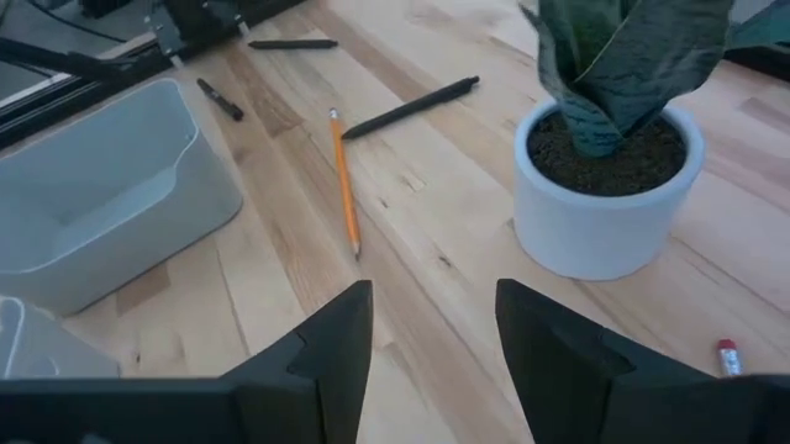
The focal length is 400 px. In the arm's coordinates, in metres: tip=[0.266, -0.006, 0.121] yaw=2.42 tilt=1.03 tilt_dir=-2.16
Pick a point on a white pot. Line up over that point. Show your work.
White pot: at (594, 236)
Where the gripper would land: (471, 414)
Gap right in the image ~ 0.077 m
Gap up in the image ~ 0.074 m
Image right, in the arm's axes = (cos(yaw), sin(yaw)) = (cos(2.42), sin(2.42)) = (-0.751, 0.661)
Image up, in the arm's axes = (-sin(yaw), cos(yaw)) = (-0.661, -0.751)
Move = gap right * image right + gap up * image up = 0.077 * (-0.751, 0.661) + 0.074 * (-0.661, -0.751) = (-0.107, -0.005) m
New position = tip + move = (0.266, -0.006) + (-0.107, -0.005) = (0.159, -0.011) m
Length of the move = sqrt((-0.107)**2 + (-0.005)**2) = 0.107 m
Already lined up (within 0.02 m)? 0.107 >= 0.02, so no
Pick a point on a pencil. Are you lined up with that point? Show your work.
Pencil: at (352, 226)
Where the gripper would land: (471, 414)
Gap right in the image ~ -0.078 m
Gap up in the image ~ 0.139 m
Image right, in the arm's axes = (cos(yaw), sin(yaw)) = (cos(2.42), sin(2.42)) = (-0.751, 0.661)
Image up, in the arm's axes = (-sin(yaw), cos(yaw)) = (-0.661, -0.751)
Move = gap right * image right + gap up * image up = -0.078 * (-0.751, 0.661) + 0.139 * (-0.661, -0.751) = (-0.033, -0.156) m
New position = tip + move = (0.266, -0.006) + (-0.033, -0.156) = (0.233, -0.162) m
Length of the move = sqrt((-0.033)**2 + (-0.156)**2) = 0.159 m
Lined up (within 0.02 m)? 0.159 >= 0.02, so no
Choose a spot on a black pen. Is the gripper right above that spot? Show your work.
Black pen: at (459, 88)
Where the gripper would land: (471, 414)
Gap right in the image ~ 0.019 m (as if seen from straight overhead; perspective puts the point's pixel left of the landing spot)
Gap up in the image ~ 0.291 m
Image right, in the arm's axes = (cos(yaw), sin(yaw)) = (cos(2.42), sin(2.42)) = (-0.751, 0.661)
Image up, in the arm's axes = (-sin(yaw), cos(yaw)) = (-0.661, -0.751)
Move = gap right * image right + gap up * image up = 0.019 * (-0.751, 0.661) + 0.291 * (-0.661, -0.751) = (-0.207, -0.206) m
New position = tip + move = (0.266, -0.006) + (-0.207, -0.206) = (0.059, -0.212) m
Length of the move = sqrt((-0.207)**2 + (-0.206)**2) = 0.292 m
Lined up (within 0.02 m)? 0.292 >= 0.02, so no
